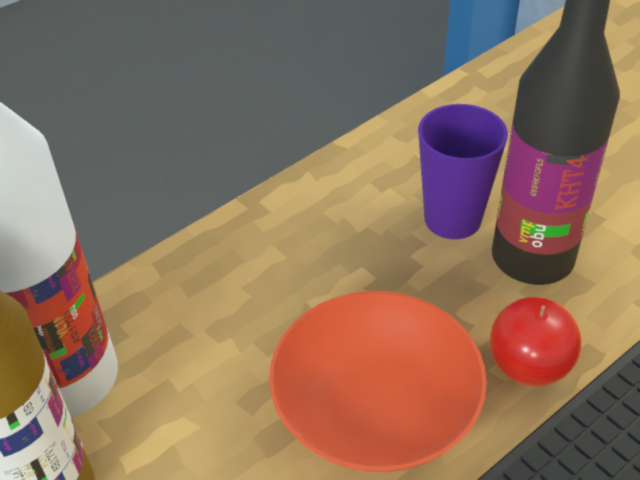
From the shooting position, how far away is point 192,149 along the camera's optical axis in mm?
2250

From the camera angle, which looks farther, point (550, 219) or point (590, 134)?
point (550, 219)

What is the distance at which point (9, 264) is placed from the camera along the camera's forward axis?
57.5 centimetres

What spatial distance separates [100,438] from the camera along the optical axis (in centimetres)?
69.1

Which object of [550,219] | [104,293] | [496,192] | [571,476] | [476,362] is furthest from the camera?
[496,192]

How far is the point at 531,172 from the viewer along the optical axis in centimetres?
70.3

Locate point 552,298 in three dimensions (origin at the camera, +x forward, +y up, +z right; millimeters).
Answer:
(776, -51, 203)

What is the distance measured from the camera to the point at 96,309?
0.67 meters

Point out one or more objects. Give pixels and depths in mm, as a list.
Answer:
- bowl (377, 381): 716 mm

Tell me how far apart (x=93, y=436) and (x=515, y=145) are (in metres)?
0.40

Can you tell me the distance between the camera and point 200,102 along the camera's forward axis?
2.38 meters

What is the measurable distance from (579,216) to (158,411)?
1.241 feet

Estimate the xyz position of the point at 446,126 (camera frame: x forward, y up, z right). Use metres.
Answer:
(0.806, 0.103, 0.115)

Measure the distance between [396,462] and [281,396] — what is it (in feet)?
0.33

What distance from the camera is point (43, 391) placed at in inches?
21.78

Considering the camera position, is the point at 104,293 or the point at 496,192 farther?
the point at 496,192

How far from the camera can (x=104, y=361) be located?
701 mm

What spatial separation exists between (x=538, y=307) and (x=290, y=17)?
6.946 ft
